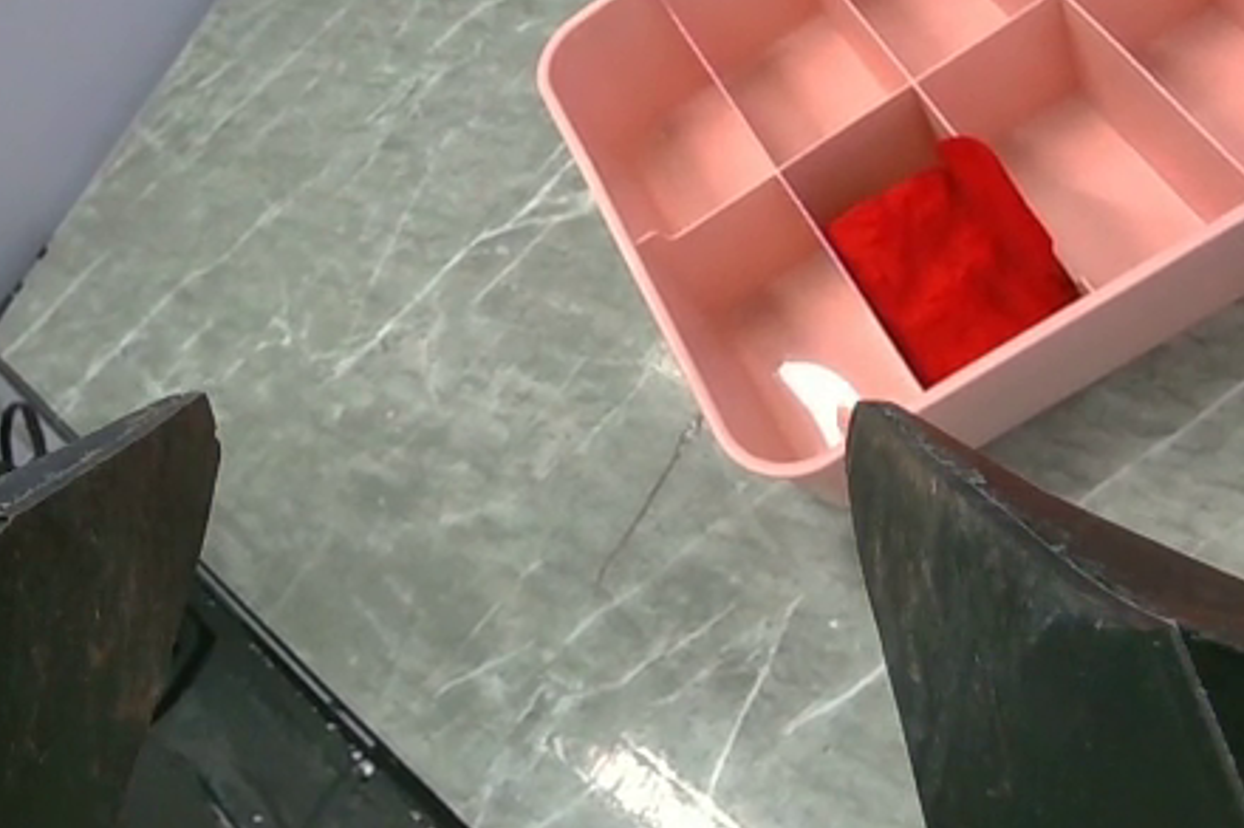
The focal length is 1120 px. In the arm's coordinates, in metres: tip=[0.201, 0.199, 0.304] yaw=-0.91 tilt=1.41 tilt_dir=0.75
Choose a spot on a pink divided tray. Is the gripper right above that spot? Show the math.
Pink divided tray: pixel (1211, 63)
Going straight down, the gripper lands at: (984, 712)
Error right in the image ~ 0.124 m
Error up in the image ~ 0.225 m
Image right, in the arm's axes = (cos(yaw), sin(yaw)) = (cos(-0.91), sin(-0.91)) = (0.614, -0.790)
Image up, in the arm's axes = (-sin(yaw), cos(yaw)) = (0.790, 0.614)
Move = error right * image right + error up * image up = 0.124 * (0.614, -0.790) + 0.225 * (0.790, 0.614) = (0.254, 0.040) m
Goal = tip + move = (0.201, 0.199) + (0.254, 0.040) = (0.455, 0.239) m
Distance to move = sqrt(0.254**2 + 0.040**2) = 0.257 m
Lined up (within 0.02 m)? 0.257 >= 0.02, so no
